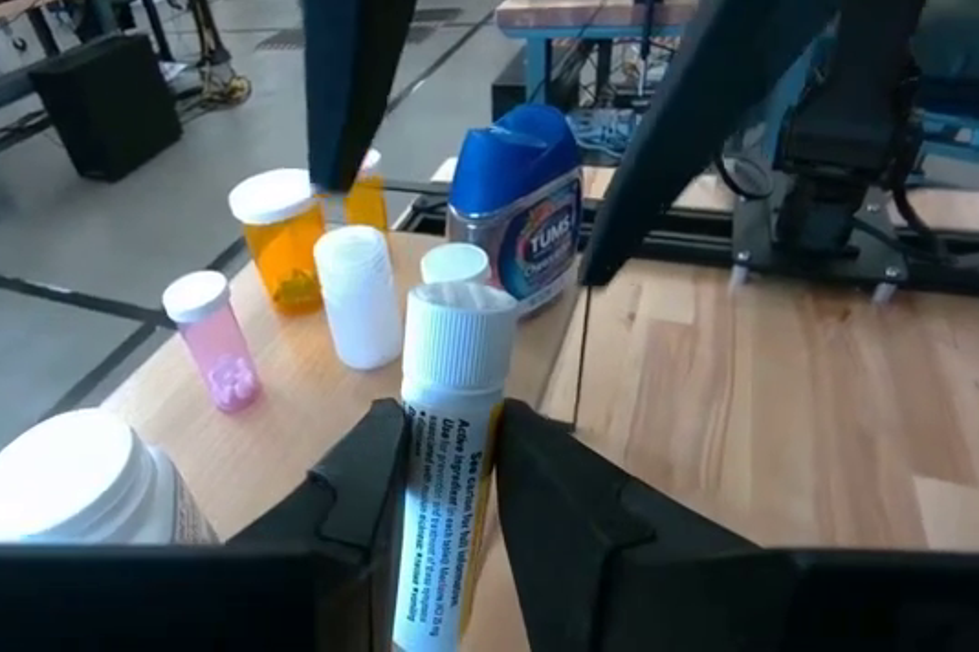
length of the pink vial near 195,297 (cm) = 6.5
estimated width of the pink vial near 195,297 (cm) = 2.2
